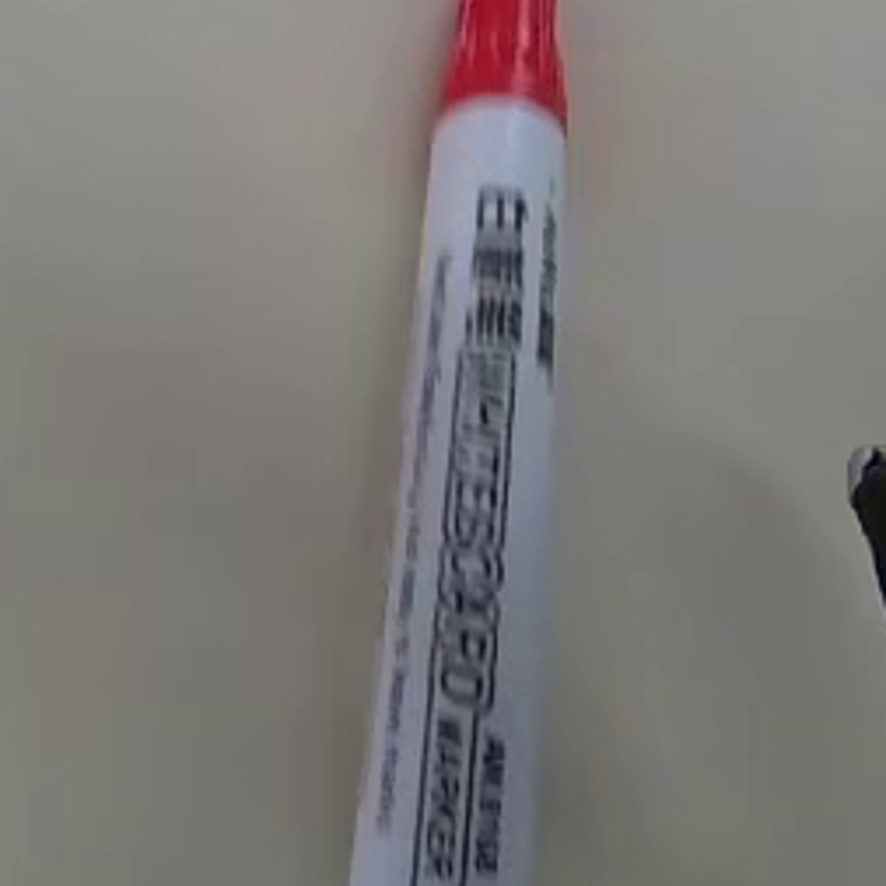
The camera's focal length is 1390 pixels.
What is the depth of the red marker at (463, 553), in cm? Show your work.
True size ≈ 1.3 cm
Endpoints: (395, 549), (548, 560)
Apparent size = √((548 − 395)² + (560 − 549)²) = 153 px
Depth = focal length × true size / apparent size = 1390 × 1.3 / 153 = 11.8 cm
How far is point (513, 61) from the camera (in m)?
0.141
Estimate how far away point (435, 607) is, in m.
0.115
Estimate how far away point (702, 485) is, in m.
0.129
